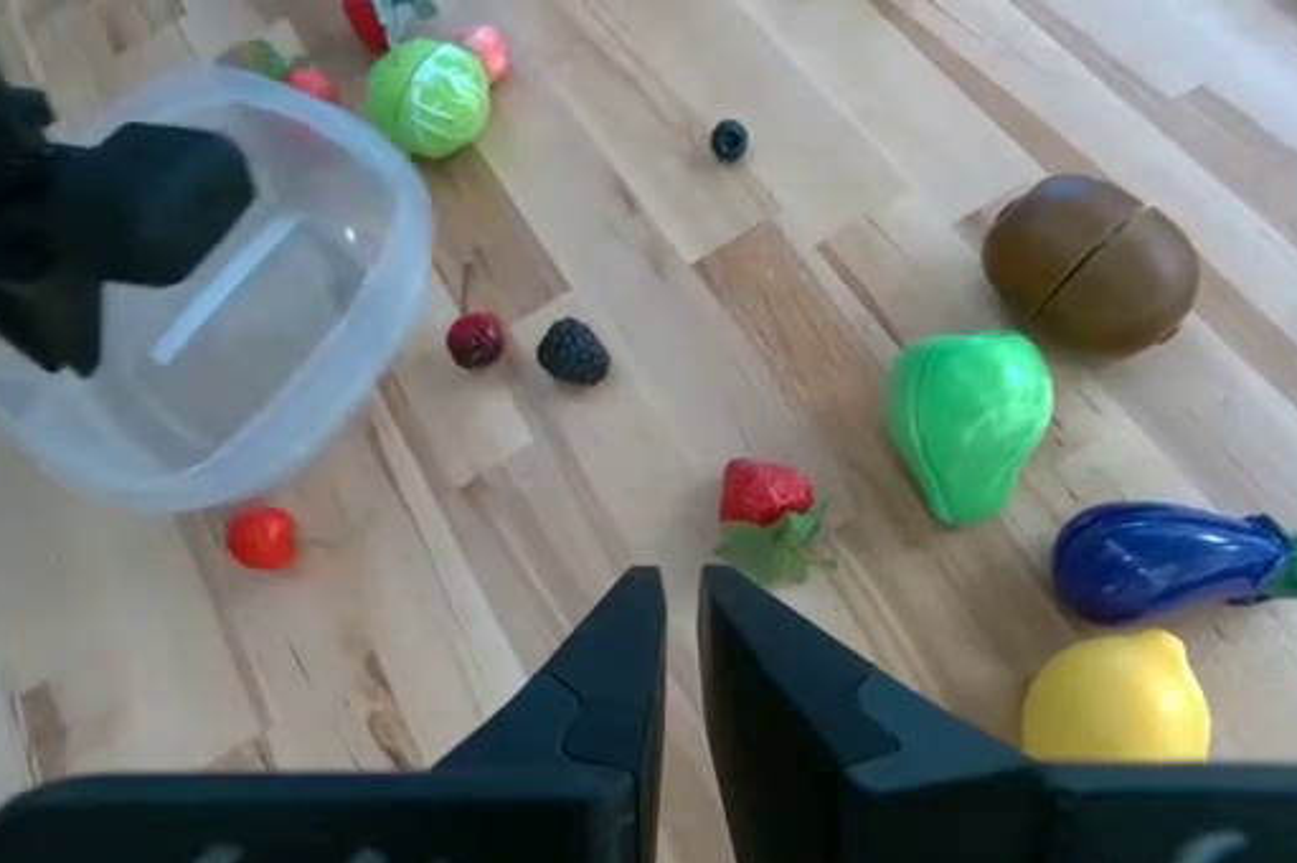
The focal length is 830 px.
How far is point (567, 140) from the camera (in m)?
0.36
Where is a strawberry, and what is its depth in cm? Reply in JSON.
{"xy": [770, 496], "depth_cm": 26.3}
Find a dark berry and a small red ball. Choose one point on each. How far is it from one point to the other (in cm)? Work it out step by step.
Dark berry: pixel (574, 351), depth ≈ 30.4 cm
Small red ball: pixel (260, 536), depth ≈ 30.2 cm
Offset across the image ≈ 13.4 cm
Depth offset = 30.4 − 30.2 = 0.2 cm
Total distance = √(offset across the image² + depth offset²) = √(13.4² + 0.2²) = 13.4 cm
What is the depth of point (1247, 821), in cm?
3.5
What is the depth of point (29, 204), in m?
0.23
